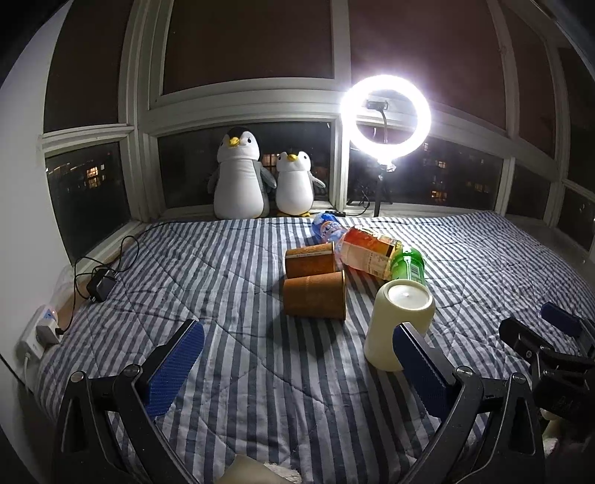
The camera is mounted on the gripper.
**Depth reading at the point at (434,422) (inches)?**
~6.9 inches

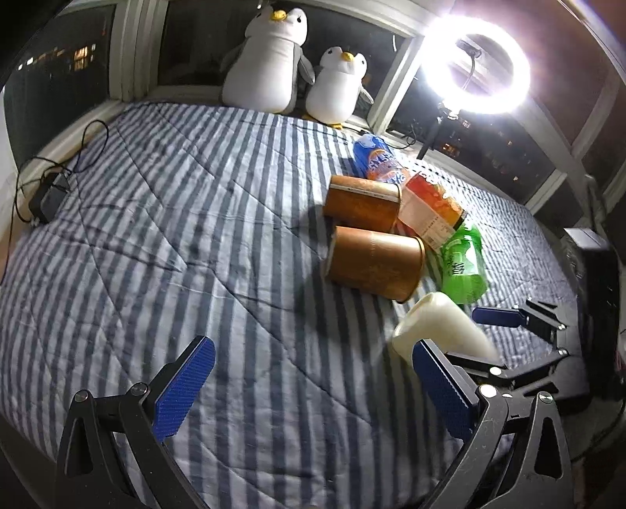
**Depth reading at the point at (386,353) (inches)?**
~8.8 inches

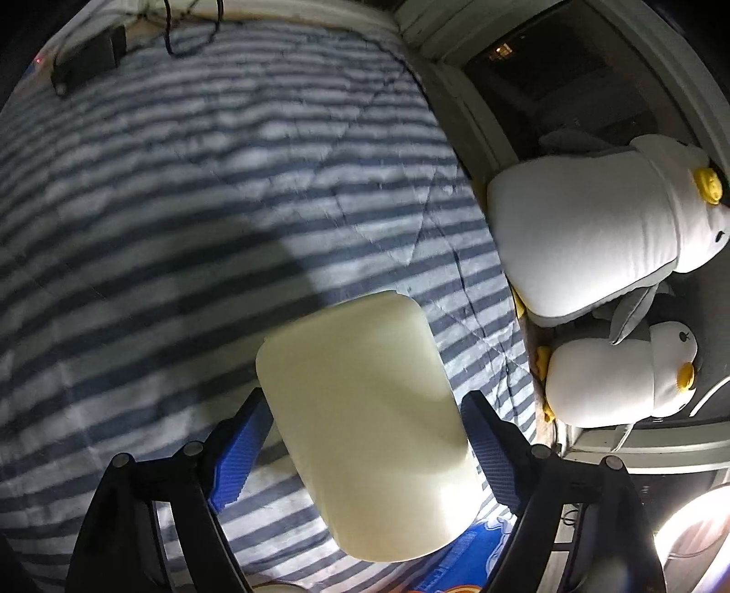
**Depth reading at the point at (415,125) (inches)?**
~8.7 inches

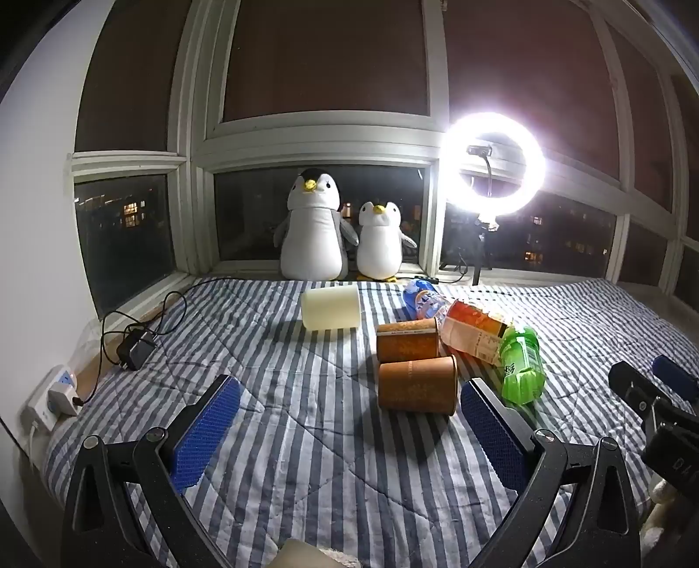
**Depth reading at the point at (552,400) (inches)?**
~11.4 inches

